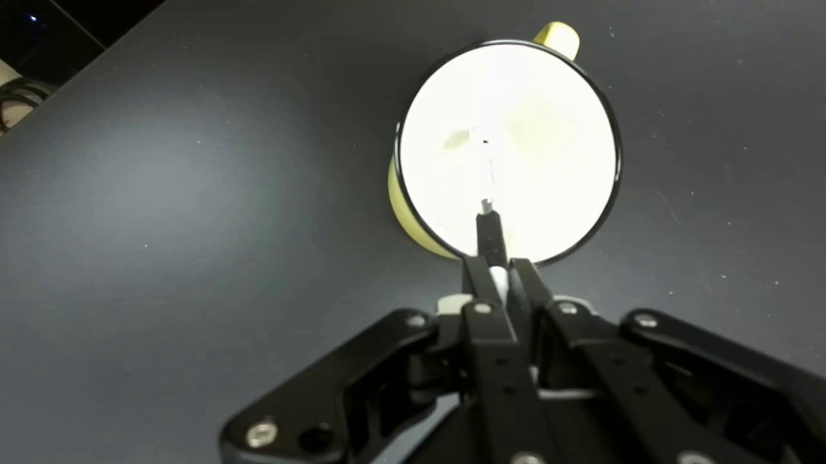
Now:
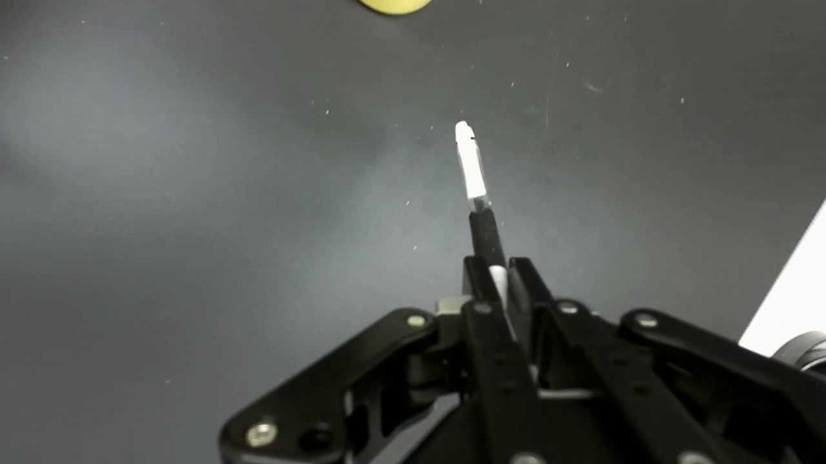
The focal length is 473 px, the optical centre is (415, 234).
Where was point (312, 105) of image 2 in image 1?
hidden
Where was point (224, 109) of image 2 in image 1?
[200, 364]
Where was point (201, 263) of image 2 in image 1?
out of view
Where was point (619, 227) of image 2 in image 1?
out of view
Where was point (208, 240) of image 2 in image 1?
out of view
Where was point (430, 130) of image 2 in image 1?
hidden
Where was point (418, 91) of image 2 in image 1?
hidden
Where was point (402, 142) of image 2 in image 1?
hidden
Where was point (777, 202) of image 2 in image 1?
out of view
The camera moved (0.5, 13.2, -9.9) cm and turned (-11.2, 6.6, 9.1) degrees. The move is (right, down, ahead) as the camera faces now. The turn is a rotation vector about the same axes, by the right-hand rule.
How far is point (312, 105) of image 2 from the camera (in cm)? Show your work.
In image 1: hidden, so can't triangulate
Depth by eye: about 36.4 cm
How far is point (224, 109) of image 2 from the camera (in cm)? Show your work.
In image 1: (200, 364)
Lens distortion: small
Without the rotation = (200, 364) rotated by (11.2, -6.6, -9.1) degrees = (158, 310)
Disparity in y = 310 - 109 = 201 px
Pixels from centre = 310 - 234 = 76 px
Depth = (focal length * move down - pixels from centre * move ahead) / disparity = (473 * 13.2 - 76 * (-9.9)) / 201 = (6243.6 - (-752.4)) / 201 = 6996 / 201 = 34.8 cm
